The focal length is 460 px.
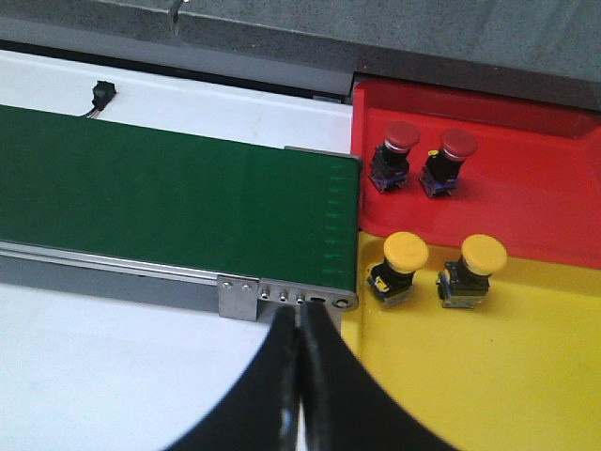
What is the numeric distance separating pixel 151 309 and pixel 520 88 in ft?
1.584

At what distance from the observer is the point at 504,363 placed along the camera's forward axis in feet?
1.338

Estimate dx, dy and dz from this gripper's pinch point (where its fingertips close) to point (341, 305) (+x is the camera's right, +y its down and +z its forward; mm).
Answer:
(32, 41, 253)

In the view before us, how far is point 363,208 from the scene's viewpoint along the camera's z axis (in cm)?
49.7

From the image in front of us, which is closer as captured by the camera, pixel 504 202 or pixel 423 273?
pixel 423 273

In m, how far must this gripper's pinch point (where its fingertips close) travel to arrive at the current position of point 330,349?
0.028

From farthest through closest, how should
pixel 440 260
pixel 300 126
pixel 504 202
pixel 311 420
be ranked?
pixel 300 126
pixel 504 202
pixel 440 260
pixel 311 420

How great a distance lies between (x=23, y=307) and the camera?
0.401 m

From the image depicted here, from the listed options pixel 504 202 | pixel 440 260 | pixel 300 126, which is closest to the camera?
pixel 440 260

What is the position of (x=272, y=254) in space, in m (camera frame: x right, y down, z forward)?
(-0.020, 0.032, 0.377)

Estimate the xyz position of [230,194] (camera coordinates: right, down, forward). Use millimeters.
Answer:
(-60, -18, 411)

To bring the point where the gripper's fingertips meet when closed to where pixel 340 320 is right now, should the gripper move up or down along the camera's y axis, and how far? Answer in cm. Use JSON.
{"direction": "down", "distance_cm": 6.3}

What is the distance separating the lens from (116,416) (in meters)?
0.354

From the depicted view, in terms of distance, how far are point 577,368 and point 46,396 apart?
1.452 ft

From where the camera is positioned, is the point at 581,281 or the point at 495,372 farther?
the point at 581,281

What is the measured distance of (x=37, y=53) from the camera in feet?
2.036

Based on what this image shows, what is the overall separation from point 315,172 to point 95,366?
251 millimetres

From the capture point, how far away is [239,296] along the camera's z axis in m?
0.381

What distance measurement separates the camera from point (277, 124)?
22.84 inches

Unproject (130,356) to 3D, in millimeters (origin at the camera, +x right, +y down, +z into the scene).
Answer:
(-137, 117, 384)

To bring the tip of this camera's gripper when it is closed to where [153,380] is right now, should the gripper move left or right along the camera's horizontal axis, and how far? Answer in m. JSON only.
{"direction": "left", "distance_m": 0.119}

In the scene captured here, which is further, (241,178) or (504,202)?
(504,202)

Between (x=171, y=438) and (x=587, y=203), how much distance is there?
0.504 meters

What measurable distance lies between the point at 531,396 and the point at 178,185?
0.351 meters

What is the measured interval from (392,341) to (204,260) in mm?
180

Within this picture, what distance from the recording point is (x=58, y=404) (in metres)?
0.355

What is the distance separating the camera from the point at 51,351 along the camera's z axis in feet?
1.246
